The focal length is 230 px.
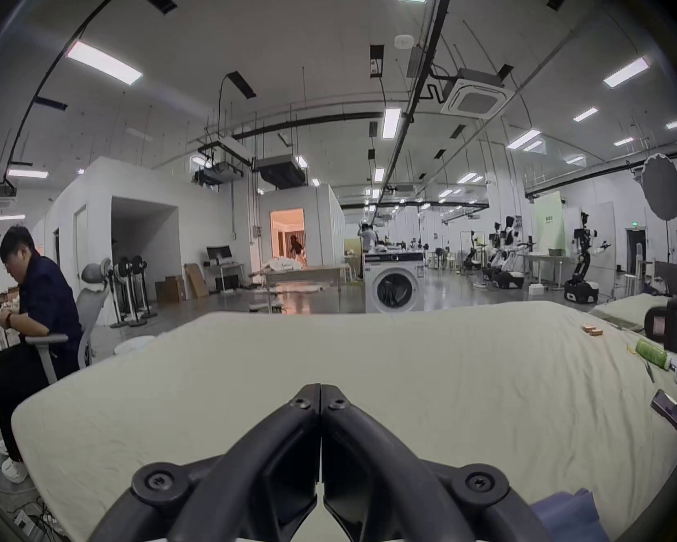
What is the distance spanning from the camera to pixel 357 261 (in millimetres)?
7181

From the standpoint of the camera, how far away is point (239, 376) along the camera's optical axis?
1.670 feet

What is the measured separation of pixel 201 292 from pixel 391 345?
18.574ft

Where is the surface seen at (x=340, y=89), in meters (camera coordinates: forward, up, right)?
(4.888, 4.771, 0.159)

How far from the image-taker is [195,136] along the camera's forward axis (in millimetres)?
5734

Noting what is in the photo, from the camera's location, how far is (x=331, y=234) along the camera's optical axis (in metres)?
7.14

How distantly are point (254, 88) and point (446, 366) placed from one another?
6.72 m

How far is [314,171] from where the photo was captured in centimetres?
886.2

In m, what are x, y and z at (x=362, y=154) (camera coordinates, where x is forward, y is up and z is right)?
(8.431, 4.597, 1.001)

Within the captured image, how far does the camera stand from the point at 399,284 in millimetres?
2320

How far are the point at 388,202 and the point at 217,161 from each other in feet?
19.84

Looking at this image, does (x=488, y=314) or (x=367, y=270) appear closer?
(x=488, y=314)

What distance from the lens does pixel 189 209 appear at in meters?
5.02

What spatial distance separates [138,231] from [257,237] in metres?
3.74

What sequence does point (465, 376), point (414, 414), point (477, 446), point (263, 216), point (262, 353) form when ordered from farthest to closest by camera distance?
point (263, 216) → point (262, 353) → point (465, 376) → point (414, 414) → point (477, 446)

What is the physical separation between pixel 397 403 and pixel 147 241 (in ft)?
22.47

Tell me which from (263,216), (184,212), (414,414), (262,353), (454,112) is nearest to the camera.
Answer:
(414,414)

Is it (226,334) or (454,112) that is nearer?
(226,334)

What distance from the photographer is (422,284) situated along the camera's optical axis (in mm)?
2196

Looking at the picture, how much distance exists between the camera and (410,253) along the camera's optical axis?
2178mm

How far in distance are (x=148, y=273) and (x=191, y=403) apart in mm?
6484

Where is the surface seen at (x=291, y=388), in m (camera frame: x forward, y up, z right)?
(0.467, -0.264, -0.104)

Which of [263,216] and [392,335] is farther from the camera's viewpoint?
[263,216]
